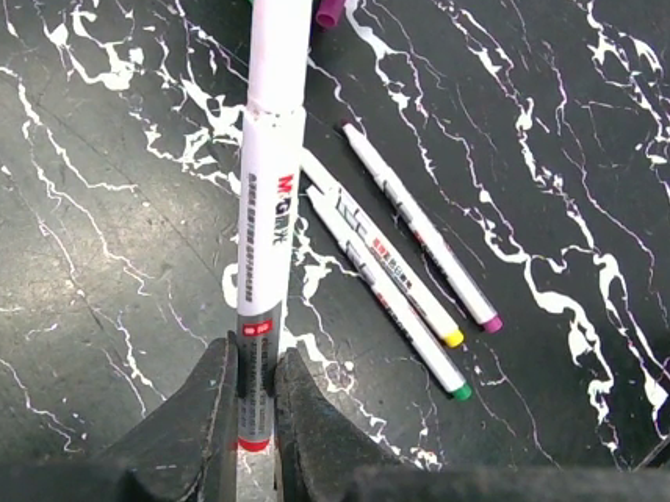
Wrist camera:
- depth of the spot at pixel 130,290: 0.25 meters.
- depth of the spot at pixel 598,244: 0.37 meters.
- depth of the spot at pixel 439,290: 0.32 meters.
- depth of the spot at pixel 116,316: 0.25 meters.
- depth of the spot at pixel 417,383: 0.30 meters.
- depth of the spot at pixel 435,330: 0.31 meters.
